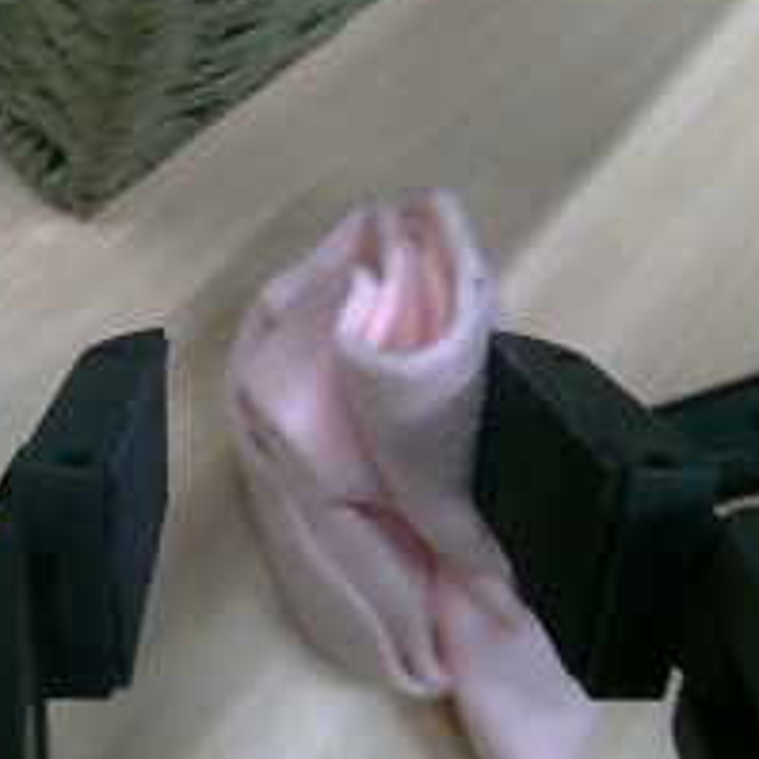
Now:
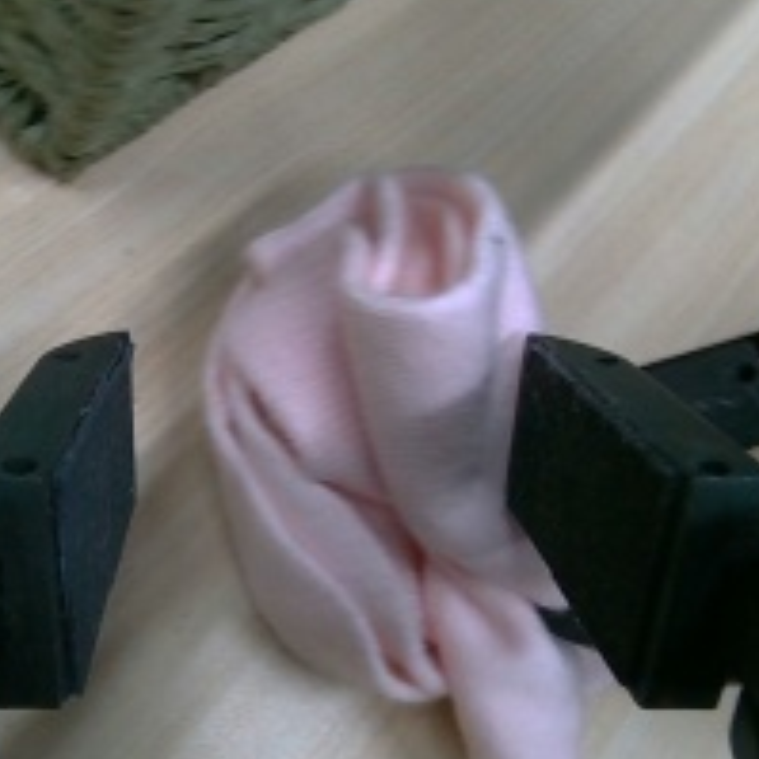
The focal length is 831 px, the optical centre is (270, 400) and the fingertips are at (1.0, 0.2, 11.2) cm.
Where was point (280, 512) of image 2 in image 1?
[302, 517]
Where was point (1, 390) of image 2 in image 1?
[40, 405]
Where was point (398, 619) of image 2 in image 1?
[408, 620]
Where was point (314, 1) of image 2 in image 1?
[308, 32]
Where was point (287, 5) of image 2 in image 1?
[282, 39]
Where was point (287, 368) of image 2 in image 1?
[299, 380]
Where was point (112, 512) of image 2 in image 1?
[152, 509]
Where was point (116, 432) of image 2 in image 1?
[157, 429]
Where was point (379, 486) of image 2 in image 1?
[385, 491]
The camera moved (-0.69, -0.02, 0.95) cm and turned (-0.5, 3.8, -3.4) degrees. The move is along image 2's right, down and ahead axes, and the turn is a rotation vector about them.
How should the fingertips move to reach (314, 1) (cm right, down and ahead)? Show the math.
In image 1: (308, 32)
Lens distortion: small
Corrected for the turn = (308, 32) rotated by (0.5, -3.8, 3.4) degrees = (275, 25)
Shift in x = 275 − 314 = -39 px
Pixels from centre = 275 − 270 = 5 px
Depth = (focal length × move right − pixels from centre × move ahead) / shift = (831 × (-0.69) − 5 × 0.95) / (-39) = (-573.39 − 4.75) / (-39) = -578.14 / (-39) = 14.8 cm
Right of the camera = (x − centre x) × depth / focal length = (314 − 270) × 14.8 / 831 = 0.8 cm
Down from the camera = (y − centre y) × depth / focal length = (1 − 400) × 14.8 / 831 = -7.1 cm
From the fingertips = (right, down, depth) − fingertips = (0.8, -7.1, 14.8) − (1.0, 0.2, 11.2) = (-0.2, -7.3, 3.6) cm
Between the fingers? no
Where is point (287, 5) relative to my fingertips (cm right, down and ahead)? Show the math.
In image 1: (282, 39)
Lens distortion: small
Corrected for the turn = (282, 39) rotated by (0.5, -3.8, 3.4) degrees = (249, 30)
Shift in x = 249 − 287 = -38 px
Pixels from centre = 249 − 270 = -21 px
Depth = (focal length × move right − pixels from centre × move ahead) / shift = (831 × (-0.69) − (-21) × 0.95) / (-38) = (-573.39 − (-19.95)) / (-38) = -553.44 / (-38) = 14.6 cm
Right of the camera = (x − centre x) × depth / focal length = (287 − 270) × 14.6 / 831 = 0.3 cm
Down from the camera = (y − centre y) × depth / focal length = (5 − 400) × 14.6 / 831 = -6.9 cm
From the fingertips = (right, down, depth) − fingertips = (0.3, -6.9, 14.6) − (1.0, 0.2, 11.2) = (-0.7, -7.1, 3.4) cm
Between the fingers? no
